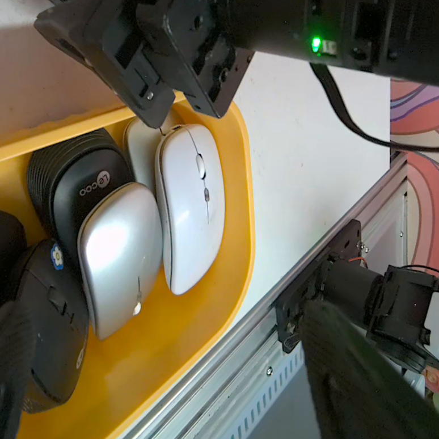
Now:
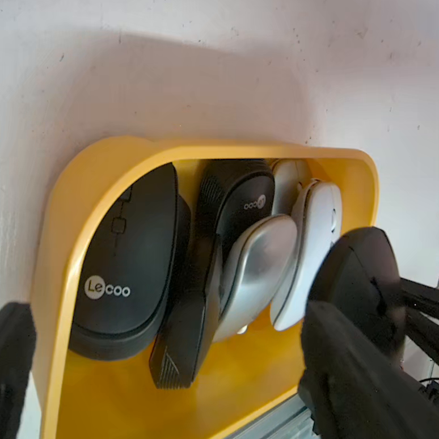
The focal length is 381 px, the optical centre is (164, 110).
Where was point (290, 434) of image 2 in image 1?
[259, 363]
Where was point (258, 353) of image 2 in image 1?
[164, 326]
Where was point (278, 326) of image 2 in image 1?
[176, 290]
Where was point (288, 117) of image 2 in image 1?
hidden
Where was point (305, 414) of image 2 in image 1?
[270, 339]
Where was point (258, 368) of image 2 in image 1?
[161, 344]
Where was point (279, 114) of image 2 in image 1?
hidden
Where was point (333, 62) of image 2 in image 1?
out of view
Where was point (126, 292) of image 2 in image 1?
out of view
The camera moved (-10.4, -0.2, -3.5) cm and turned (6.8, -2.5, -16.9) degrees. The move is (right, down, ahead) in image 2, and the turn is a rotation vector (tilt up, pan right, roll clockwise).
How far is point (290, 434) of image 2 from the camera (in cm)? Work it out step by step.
In image 1: (259, 363)
Lens distortion: small, but non-square pixels can throw off triangulation
Depth by eye ≈ 40.8 cm
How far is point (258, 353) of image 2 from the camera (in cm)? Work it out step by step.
In image 1: (164, 326)
Lens distortion: small, but non-square pixels can throw off triangulation
Depth by eye ≈ 28.0 cm
